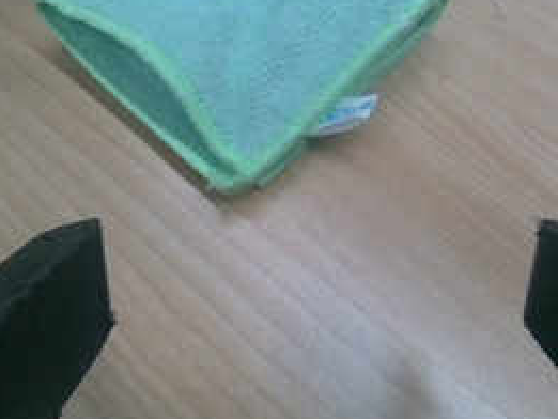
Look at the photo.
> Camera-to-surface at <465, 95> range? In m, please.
It's about 0.192 m away.
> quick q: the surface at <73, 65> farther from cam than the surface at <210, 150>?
yes
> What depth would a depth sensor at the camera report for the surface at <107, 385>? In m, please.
0.139 m from the camera.
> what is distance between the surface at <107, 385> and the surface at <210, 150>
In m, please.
Somewhere around 0.081 m.
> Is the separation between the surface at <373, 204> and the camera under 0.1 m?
no
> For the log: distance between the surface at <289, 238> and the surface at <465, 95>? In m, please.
Around 0.097 m, point to point.
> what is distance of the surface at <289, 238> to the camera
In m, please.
The camera is 0.162 m from the surface at <289, 238>.
